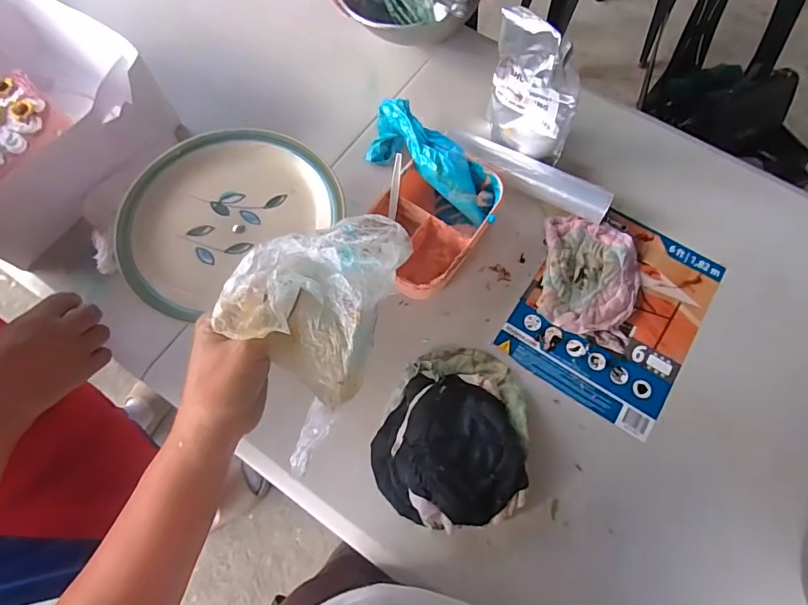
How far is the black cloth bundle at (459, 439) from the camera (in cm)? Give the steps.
Endpoints: (448, 347), (448, 532)
Actual span: about 21.7 cm
Span in the image = 532 - 347 = 185 px
Focal length: about 470 px
Distance = focal length * actual span / span in the image = 470 * 21.7 / 185 = 55.1 cm
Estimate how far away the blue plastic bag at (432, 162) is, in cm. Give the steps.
Endpoints: (376, 122), (499, 197)
Actual span: about 20.4 cm
Span in the image = sqrt((499 - 376)^2 + (197 - 122)^2) = 144 px
Distance = focal length * actual span / span in the image = 470 * 20.4 / 144 = 66.6 cm
